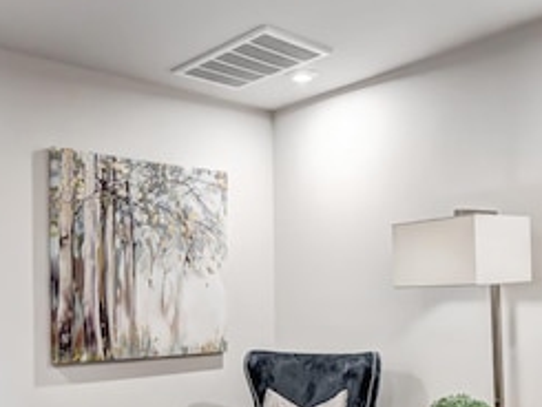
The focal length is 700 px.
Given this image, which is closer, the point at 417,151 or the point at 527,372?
the point at 527,372

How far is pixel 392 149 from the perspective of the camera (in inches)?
142

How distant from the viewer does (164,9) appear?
2.89 metres

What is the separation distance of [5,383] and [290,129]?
2113mm

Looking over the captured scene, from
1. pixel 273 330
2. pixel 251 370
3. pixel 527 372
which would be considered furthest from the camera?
pixel 273 330

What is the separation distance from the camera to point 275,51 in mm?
3300

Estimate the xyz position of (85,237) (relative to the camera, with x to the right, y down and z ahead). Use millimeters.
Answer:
(-892, 174, 3367)

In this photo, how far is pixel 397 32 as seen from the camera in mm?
3157

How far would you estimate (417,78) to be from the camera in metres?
3.54

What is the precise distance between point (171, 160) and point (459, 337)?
1735 mm

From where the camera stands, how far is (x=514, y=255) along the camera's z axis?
275cm

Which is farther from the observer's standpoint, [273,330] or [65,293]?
[273,330]

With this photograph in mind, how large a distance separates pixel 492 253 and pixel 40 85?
7.11ft

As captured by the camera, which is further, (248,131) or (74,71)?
(248,131)

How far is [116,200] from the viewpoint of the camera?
3498 mm

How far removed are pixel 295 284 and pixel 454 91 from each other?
1.38m

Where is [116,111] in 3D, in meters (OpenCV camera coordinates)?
(-0.78, -0.45, 3.63)

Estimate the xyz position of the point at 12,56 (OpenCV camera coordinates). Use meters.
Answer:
(-1.18, -0.65, 3.31)

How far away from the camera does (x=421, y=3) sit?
2.88 meters

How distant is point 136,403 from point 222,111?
1690mm

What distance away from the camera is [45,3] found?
2.82m

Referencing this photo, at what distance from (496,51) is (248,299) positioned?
1835 millimetres

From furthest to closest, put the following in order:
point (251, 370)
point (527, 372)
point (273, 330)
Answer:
point (273, 330), point (251, 370), point (527, 372)
